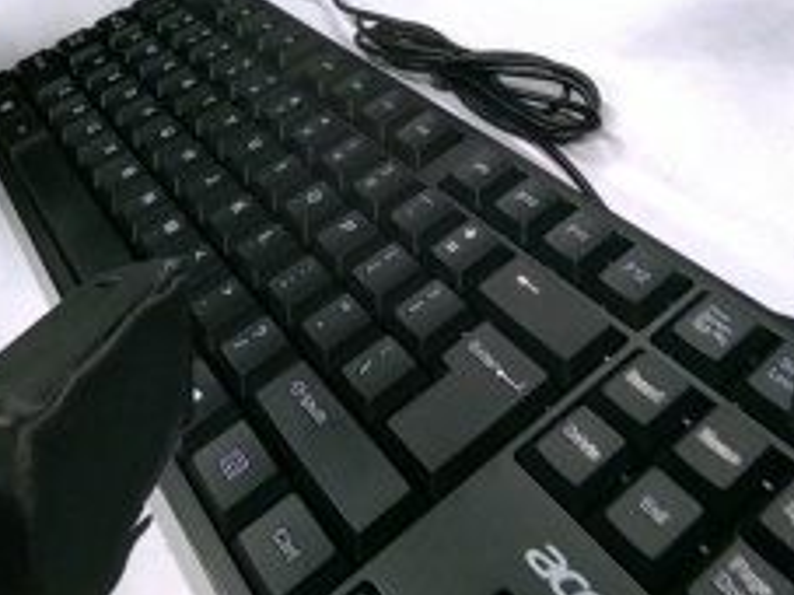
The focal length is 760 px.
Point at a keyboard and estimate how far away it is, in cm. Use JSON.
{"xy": [494, 470], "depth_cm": 15.6}
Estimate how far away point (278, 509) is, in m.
0.158
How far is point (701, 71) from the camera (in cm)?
26.5
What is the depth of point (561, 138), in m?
0.250
